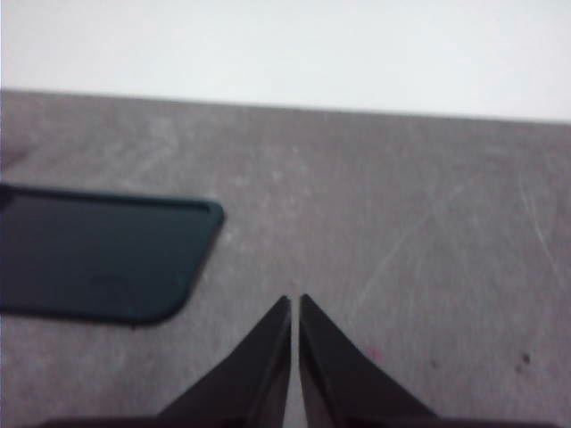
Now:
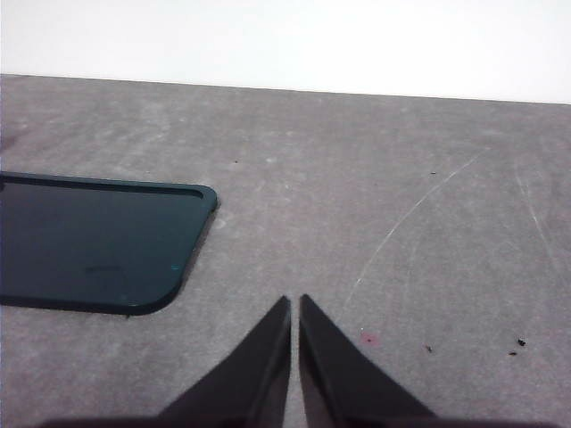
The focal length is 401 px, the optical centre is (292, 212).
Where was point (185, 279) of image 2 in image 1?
[191, 292]
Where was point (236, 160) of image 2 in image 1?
[243, 175]
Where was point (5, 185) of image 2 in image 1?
[15, 198]
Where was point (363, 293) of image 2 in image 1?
[368, 308]
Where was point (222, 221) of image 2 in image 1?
[228, 235]
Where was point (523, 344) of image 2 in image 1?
[528, 360]
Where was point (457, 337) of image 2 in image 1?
[462, 353]
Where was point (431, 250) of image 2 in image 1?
[436, 265]
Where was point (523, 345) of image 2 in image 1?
[528, 361]
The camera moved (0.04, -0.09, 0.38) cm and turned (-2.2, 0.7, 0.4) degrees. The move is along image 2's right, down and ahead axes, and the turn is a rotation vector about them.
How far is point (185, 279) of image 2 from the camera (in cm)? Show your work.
Match in image 1: (191, 292)
Lens distortion: small
Without the rotation = (191, 292) rotated by (2.2, -0.7, -0.4) degrees = (187, 277)
Disparity in x = 187 - 185 = 2 px, too small to triangulate
Depth by eye ≈ 29.8 cm
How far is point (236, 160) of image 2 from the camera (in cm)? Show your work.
Match in image 1: (243, 175)
Lens distortion: small
Without the rotation = (243, 175) rotated by (2.2, -0.7, -0.4) degrees = (237, 160)
Disparity in x = 237 - 236 = 1 px, too small to triangulate
Depth by eye ≈ 46.7 cm
